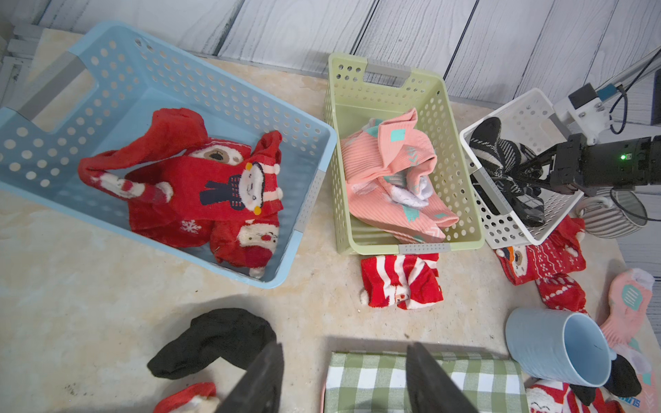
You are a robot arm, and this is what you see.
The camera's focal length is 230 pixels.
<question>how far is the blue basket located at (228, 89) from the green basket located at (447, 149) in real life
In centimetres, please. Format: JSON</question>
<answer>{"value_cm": 34.3}</answer>
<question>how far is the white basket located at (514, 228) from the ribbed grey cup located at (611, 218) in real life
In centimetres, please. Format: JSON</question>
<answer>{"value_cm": 28.5}</answer>
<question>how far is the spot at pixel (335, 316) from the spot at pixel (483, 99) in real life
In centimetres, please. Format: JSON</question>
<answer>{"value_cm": 60.4}</answer>
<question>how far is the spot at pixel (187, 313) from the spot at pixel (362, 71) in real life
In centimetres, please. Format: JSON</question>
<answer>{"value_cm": 40.8}</answer>
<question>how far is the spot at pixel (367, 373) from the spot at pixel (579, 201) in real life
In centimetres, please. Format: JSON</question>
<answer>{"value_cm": 57.1}</answer>
